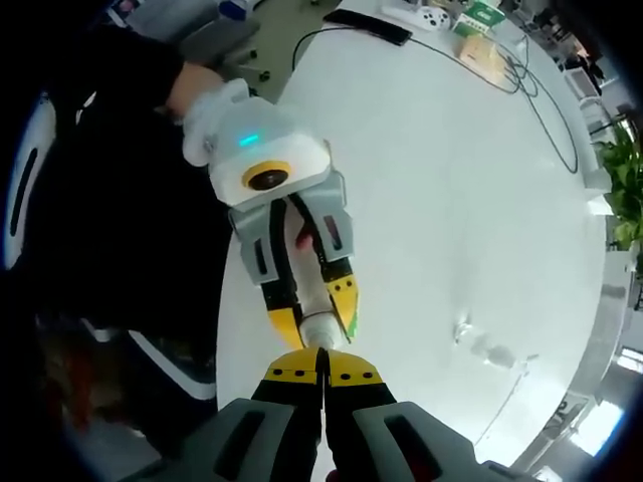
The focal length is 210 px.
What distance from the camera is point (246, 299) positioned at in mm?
229

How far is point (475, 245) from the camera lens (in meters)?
0.24

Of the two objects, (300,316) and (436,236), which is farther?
(436,236)

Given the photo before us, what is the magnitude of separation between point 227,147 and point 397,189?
0.655 ft

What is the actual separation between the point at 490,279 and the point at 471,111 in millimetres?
275

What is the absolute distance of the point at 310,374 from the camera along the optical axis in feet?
0.26

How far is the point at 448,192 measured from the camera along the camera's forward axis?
0.24m

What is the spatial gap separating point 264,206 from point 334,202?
52 millimetres

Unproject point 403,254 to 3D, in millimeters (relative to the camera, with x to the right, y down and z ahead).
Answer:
(84, 7, 239)

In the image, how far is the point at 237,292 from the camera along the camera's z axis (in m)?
0.23

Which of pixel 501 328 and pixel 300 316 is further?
pixel 501 328

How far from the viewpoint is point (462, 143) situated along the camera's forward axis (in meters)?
0.24

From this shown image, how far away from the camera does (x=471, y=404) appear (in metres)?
0.25

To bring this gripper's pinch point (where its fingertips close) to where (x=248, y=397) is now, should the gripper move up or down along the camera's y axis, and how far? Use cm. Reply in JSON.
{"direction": "down", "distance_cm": 15.4}

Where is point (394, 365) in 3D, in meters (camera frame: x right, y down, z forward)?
(0.083, 0.152, 0.240)

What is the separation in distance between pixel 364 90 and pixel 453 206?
0.20 metres

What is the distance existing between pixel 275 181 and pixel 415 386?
30.9 cm

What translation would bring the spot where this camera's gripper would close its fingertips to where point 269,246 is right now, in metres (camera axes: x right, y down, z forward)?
(-0.057, -0.057, 0.027)

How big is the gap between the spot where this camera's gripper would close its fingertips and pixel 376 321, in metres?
0.12

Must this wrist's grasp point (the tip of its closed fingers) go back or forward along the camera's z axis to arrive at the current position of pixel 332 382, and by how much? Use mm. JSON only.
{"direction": "back", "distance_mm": 56}

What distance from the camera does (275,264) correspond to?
6.09 inches

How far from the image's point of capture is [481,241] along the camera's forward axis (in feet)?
0.80

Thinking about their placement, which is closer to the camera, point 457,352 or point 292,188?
point 292,188

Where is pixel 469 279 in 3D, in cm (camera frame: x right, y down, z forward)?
(18.9, 4.3, 24.4)

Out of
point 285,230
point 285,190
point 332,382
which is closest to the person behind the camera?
point 332,382

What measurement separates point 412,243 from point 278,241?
15.7 cm

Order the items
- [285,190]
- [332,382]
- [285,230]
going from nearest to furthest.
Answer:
1. [332,382]
2. [285,190]
3. [285,230]
